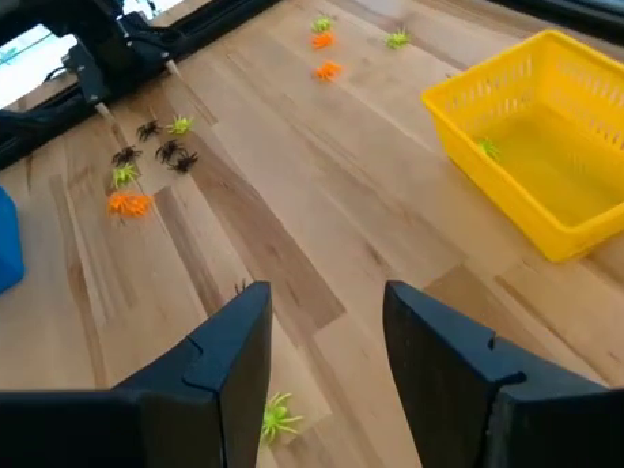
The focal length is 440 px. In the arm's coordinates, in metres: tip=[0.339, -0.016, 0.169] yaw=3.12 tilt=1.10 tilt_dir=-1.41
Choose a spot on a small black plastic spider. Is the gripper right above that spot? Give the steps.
Small black plastic spider: pixel (189, 159)
Going straight down, the gripper lands at: (423, 459)
Error right in the image ≈ -0.184 m
Error up in the image ≈ 0.292 m
Image right, in the arm's axes = (cos(yaw), sin(yaw)) = (cos(3.12), sin(3.12)) = (-1.000, 0.022)
Image up, in the arm's axes = (-sin(yaw), cos(yaw)) = (-0.022, -1.000)
Move = error right × image right + error up × image up = -0.184 × (-1.000, 0.022) + 0.292 × (-0.022, -1.000) = (0.178, -0.296) m
New position = tip + move = (0.339, -0.016) + (0.178, -0.296) = (0.517, -0.312) m
Distance to move = √(0.178² + (-0.296)²) = 0.345 m
Lined up (within 0.02 m)? 0.345 ≥ 0.02, so no
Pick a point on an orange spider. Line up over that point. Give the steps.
Orange spider: pixel (328, 71)
Going straight down, the gripper lands at: (423, 459)
Error right in the image ≈ -0.029 m
Error up in the image ≈ 0.378 m
Image right, in the arm's axes = (cos(yaw), sin(yaw)) = (cos(3.12), sin(3.12)) = (-1.000, 0.022)
Image up, in the arm's axes = (-sin(yaw), cos(yaw)) = (-0.022, -1.000)
Move = error right × image right + error up × image up = -0.029 × (-1.000, 0.022) + 0.378 × (-0.022, -1.000) = (0.021, -0.379) m
New position = tip + move = (0.339, -0.016) + (0.021, -0.379) = (0.360, -0.395) m
Distance to move = √(0.021² + (-0.379)²) = 0.380 m
Lined up to begin with (within 0.02 m)? 0.380 ≥ 0.02, so no
